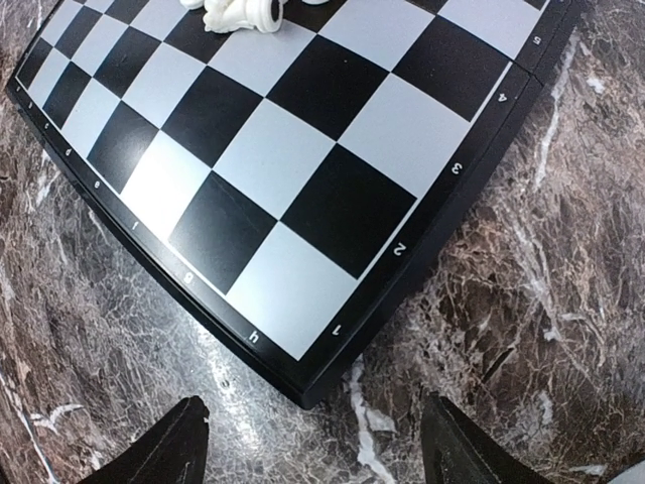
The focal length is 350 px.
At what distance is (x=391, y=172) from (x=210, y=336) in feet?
0.310

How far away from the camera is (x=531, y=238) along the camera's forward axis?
0.109m

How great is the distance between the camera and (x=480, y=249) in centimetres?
11.4

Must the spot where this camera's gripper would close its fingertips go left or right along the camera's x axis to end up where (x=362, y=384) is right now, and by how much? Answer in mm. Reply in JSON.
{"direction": "right", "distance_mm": 18}

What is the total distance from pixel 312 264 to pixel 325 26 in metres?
0.098

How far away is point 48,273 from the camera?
0.514 ft

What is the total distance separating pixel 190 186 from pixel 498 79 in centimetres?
13.0

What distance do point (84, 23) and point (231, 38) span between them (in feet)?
0.411

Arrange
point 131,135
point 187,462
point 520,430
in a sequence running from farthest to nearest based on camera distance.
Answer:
point 131,135
point 520,430
point 187,462

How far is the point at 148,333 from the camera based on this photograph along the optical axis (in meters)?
0.140

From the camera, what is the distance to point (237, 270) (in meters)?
0.127

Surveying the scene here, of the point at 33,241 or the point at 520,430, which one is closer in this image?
the point at 520,430

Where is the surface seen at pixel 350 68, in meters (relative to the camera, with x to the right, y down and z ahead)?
(0.014, -0.068, 0.122)

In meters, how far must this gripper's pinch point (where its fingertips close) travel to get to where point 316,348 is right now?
0.030

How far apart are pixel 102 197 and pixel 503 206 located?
174 millimetres

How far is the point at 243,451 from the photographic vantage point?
5.08 inches

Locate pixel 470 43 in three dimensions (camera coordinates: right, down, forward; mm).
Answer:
(63, -79, 113)

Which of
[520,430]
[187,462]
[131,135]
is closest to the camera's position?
[187,462]

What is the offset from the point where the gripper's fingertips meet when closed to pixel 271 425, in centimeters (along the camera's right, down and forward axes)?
(-1.7, 2.2, 3.3)

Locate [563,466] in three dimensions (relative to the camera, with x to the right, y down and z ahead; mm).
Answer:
(108, 96, 100)

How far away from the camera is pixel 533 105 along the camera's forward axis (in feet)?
0.360

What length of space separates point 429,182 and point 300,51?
0.241 feet

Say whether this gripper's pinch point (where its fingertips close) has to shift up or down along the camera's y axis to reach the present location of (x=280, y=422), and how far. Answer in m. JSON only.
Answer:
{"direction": "down", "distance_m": 0.021}

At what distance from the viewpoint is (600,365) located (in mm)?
100

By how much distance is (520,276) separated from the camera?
0.110 m

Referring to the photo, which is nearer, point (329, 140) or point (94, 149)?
point (329, 140)

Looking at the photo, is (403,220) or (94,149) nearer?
(403,220)
